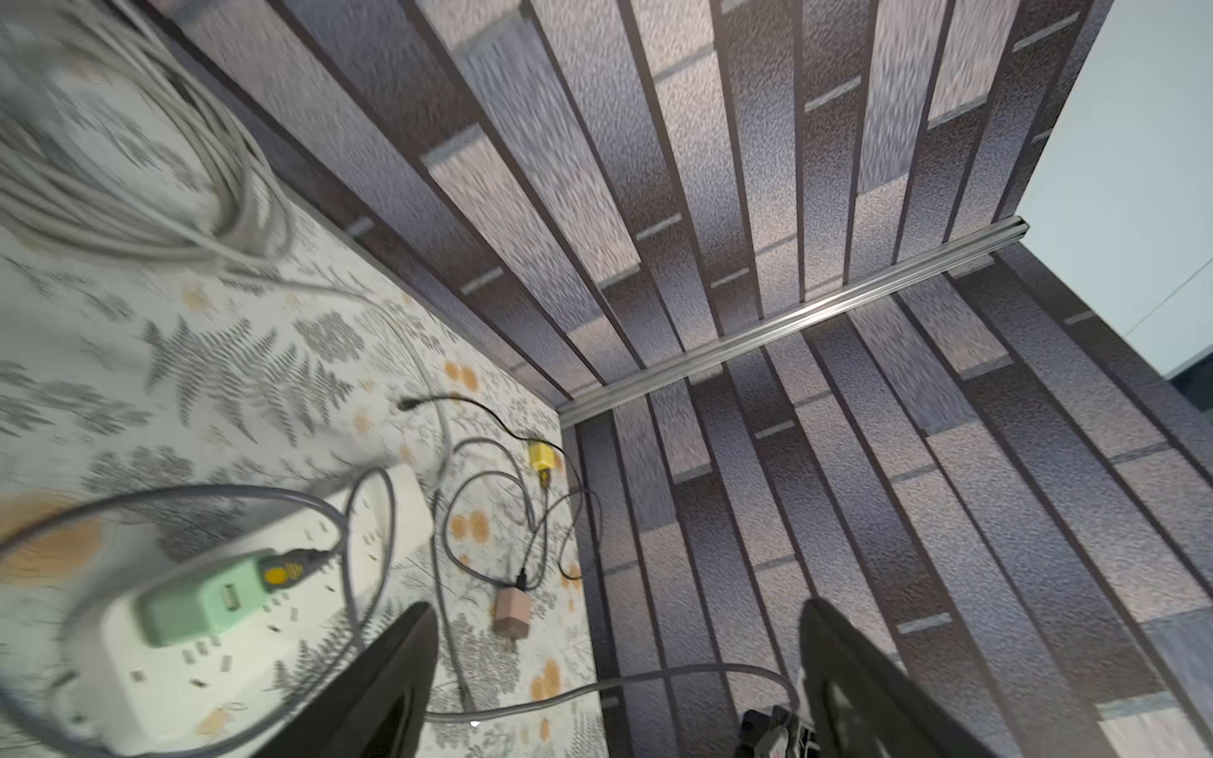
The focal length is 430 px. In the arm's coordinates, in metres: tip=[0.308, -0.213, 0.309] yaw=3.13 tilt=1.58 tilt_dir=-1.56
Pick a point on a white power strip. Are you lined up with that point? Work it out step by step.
White power strip: at (149, 690)
Spot straight below the gripper: left of the image
Offset right in the image ≈ 0.022 m
Offset up in the image ≈ 0.061 m
Image right, in the arm's axes = (cos(yaw), sin(yaw)) = (cos(3.13), sin(3.13)) = (-1.000, 0.012)
Image up, in the arm's axes = (-sin(yaw), cos(yaw)) = (-0.012, -1.000)
Move = offset right × image right + offset up × image up = 0.022 × (-1.000, 0.012) + 0.061 × (-0.012, -1.000) = (-0.023, -0.061) m
Goal = tip + move = (0.308, -0.213) + (-0.023, -0.061) = (0.285, -0.274) m
Length of the move = √((-0.023)² + (-0.061)²) = 0.065 m
Lined up (within 0.02 m)? 0.065 ≥ 0.02, so no
